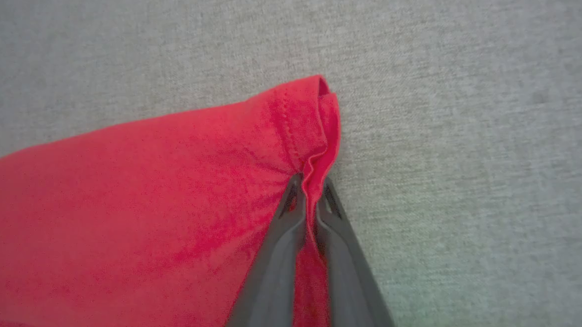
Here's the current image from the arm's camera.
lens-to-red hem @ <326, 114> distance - 9.2 centimetres
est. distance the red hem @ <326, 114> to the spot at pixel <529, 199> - 8.1 centimetres
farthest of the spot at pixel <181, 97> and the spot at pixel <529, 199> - the spot at pixel <181, 97>
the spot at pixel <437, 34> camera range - 9.6 centimetres
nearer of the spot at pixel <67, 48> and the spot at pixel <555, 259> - the spot at pixel <555, 259>
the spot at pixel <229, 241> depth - 10.1 centimetres
